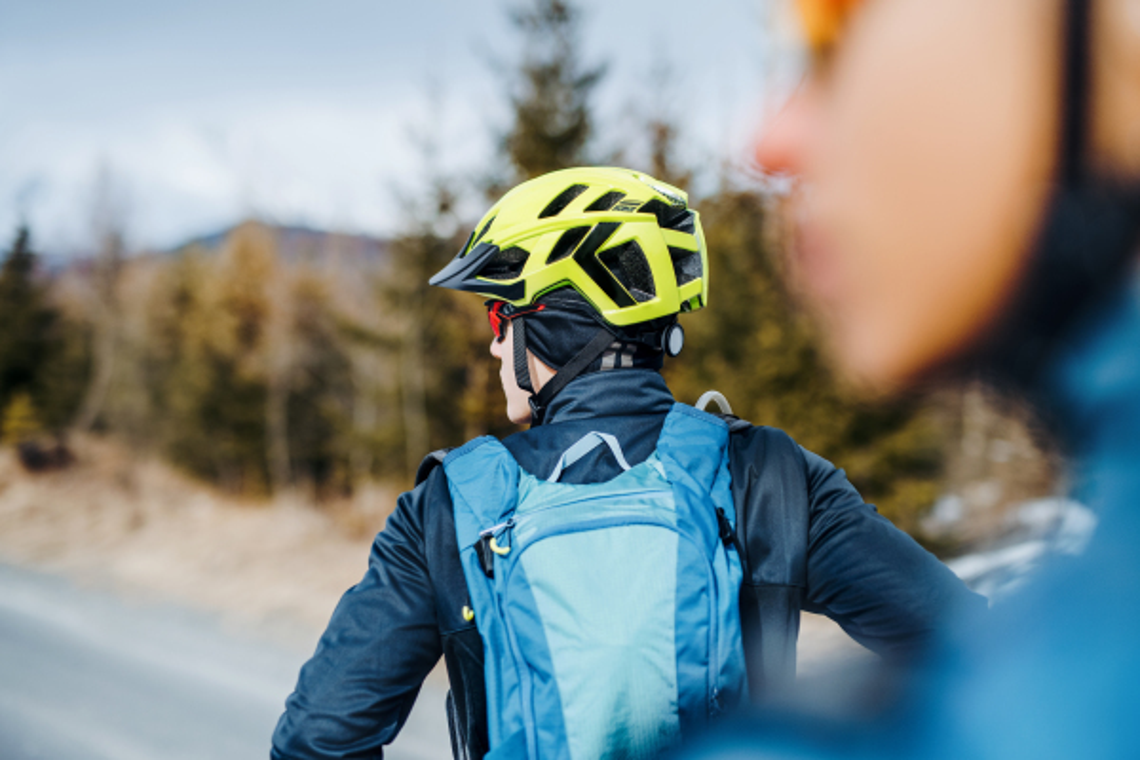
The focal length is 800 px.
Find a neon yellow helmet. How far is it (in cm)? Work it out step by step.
Position in the image: (589, 246)
Edges: (466, 244), (703, 247)
Size in pixels = sqrt((703 - 466)^2 + (247 - 244)^2) = 237 px
Actual size: about 26.0 cm
Distance from the camera = focal length * actual size / size in pixels = 800 * 26.0 / 237 = 87.8 cm
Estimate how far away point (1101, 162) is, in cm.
28.5
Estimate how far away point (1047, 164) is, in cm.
29.5
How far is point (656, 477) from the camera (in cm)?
68.1
